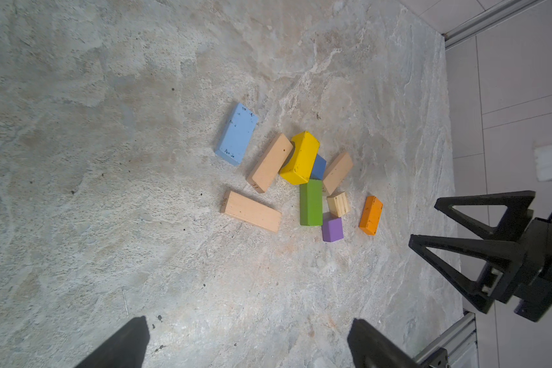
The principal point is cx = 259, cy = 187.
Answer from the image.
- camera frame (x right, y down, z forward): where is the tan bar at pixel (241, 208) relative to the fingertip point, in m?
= [-0.008, -0.045, 0.154]
